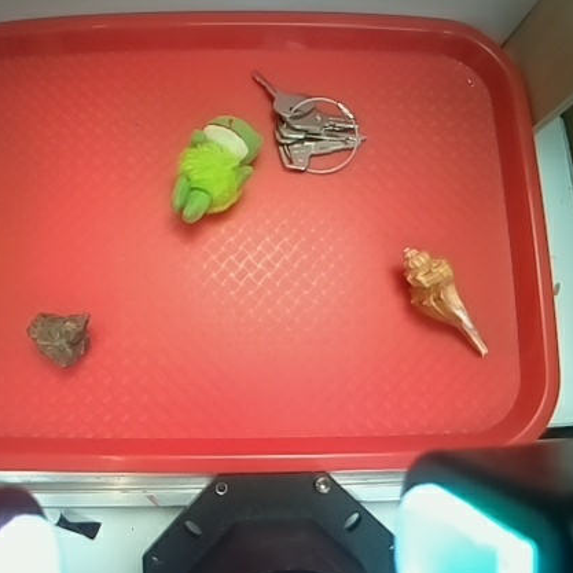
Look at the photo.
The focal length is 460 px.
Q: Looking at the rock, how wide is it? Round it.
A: Close to 3 cm.
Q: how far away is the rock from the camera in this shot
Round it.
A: Close to 26 cm.
